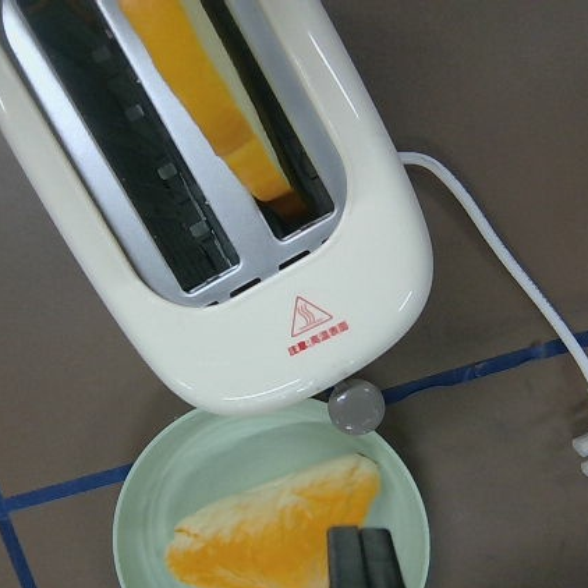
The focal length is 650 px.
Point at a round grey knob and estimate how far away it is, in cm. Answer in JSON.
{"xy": [356, 407], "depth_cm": 26.9}
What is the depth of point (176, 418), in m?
0.410
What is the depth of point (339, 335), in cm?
24.4
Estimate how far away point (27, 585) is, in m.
0.426
